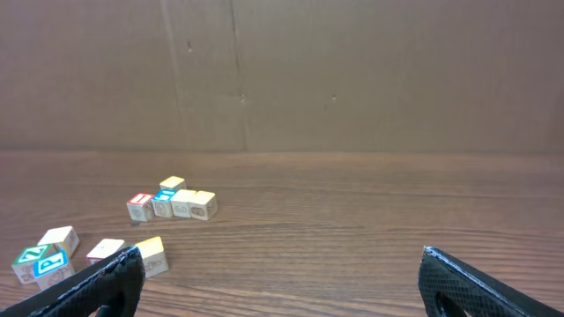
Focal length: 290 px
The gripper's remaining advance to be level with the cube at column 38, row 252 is 19 centimetres.
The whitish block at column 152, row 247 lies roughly 29 centimetres from the fingertips.
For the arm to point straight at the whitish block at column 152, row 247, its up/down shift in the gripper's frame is 17 centimetres down.
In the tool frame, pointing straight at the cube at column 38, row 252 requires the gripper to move down.
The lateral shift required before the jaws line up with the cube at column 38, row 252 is 29 centimetres left.
